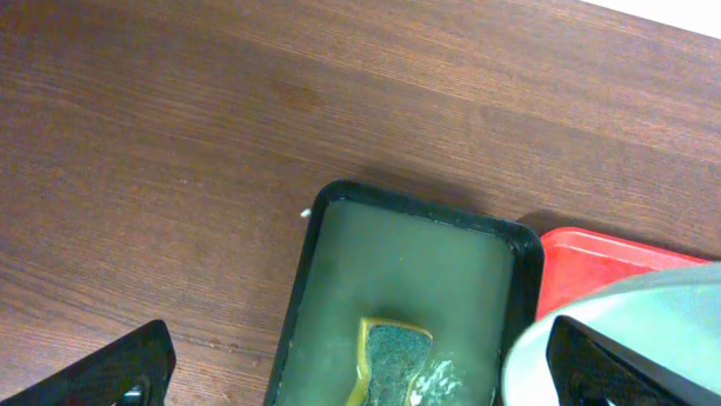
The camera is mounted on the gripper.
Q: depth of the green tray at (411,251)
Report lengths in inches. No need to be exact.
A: I'd say 13 inches.
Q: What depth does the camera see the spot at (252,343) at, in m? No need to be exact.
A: About 0.31 metres.
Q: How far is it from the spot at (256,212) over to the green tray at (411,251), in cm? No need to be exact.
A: About 14 centimetres, straight-line.
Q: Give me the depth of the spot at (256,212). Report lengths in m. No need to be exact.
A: Somewhere near 0.33 metres.
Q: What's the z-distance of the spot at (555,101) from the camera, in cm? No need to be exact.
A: It's 38 centimetres away.
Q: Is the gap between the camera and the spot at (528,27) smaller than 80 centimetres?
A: yes
